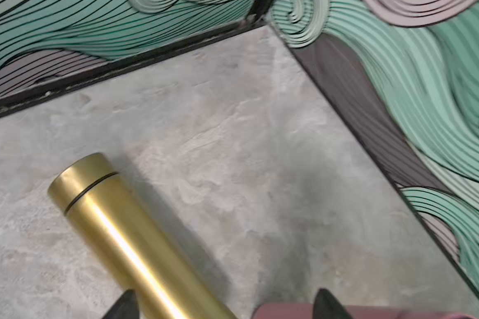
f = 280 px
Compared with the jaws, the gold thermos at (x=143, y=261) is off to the left.
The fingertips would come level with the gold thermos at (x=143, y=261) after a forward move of 5 inches.
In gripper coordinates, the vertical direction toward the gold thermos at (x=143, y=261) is down.
